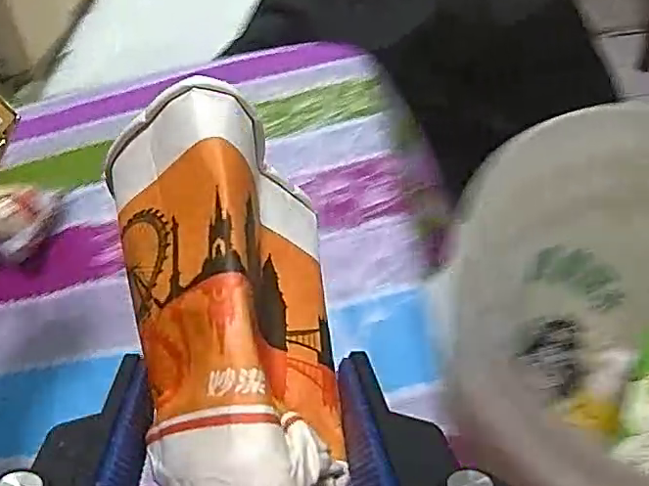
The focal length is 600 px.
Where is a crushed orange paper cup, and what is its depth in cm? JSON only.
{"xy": [217, 289], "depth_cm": 10.9}
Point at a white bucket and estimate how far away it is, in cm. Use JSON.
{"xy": [495, 210], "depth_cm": 28.9}
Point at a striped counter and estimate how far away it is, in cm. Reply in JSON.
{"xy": [45, 367], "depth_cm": 33.1}
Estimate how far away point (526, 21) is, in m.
1.018
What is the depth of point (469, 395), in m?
0.226
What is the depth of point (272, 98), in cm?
49.0
